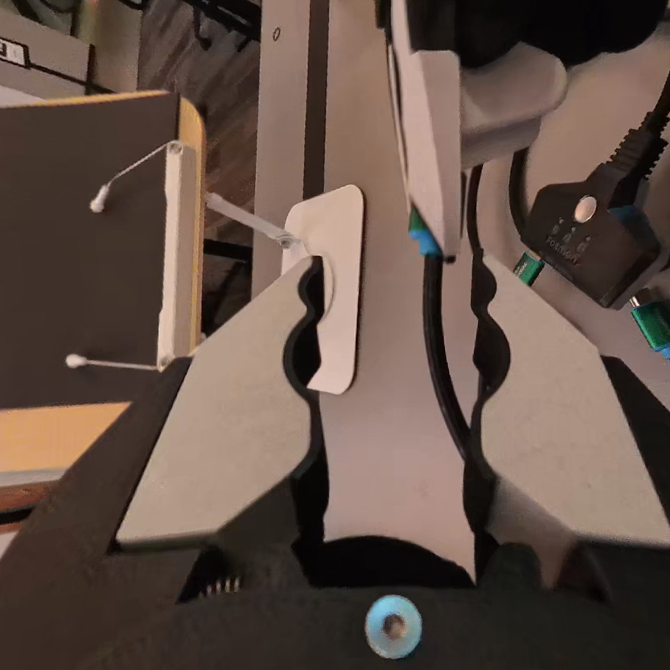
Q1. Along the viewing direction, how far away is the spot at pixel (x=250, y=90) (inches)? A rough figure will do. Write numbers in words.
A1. Ninety-eight inches.

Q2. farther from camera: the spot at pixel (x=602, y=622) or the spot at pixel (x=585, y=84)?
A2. The spot at pixel (x=585, y=84).

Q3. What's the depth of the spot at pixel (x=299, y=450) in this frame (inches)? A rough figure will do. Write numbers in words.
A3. Three inches.

